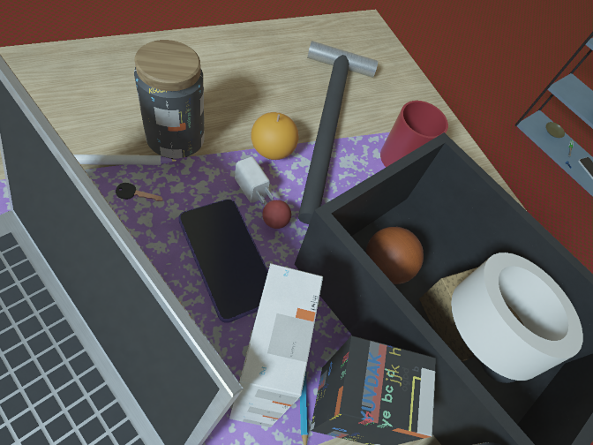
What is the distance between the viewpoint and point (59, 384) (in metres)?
0.41

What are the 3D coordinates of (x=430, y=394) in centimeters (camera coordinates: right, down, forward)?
(10.8, 13.8, 34.9)

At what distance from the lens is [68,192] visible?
1.065 feet

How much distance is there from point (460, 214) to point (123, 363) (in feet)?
1.30

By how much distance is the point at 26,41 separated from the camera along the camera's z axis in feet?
5.74

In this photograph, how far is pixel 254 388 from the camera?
0.29 meters

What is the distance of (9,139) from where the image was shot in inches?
15.24

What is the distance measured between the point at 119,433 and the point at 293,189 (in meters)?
0.32

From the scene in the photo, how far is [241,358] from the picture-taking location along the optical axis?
45.6 centimetres

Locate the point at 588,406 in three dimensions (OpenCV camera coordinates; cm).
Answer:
(25.9, 16.3, 37.4)

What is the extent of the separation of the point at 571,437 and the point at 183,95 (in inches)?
19.12

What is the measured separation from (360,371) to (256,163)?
0.934 feet

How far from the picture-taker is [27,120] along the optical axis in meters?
0.33

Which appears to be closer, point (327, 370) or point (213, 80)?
point (327, 370)

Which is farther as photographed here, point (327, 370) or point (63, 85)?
point (63, 85)

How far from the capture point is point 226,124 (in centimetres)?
61.1
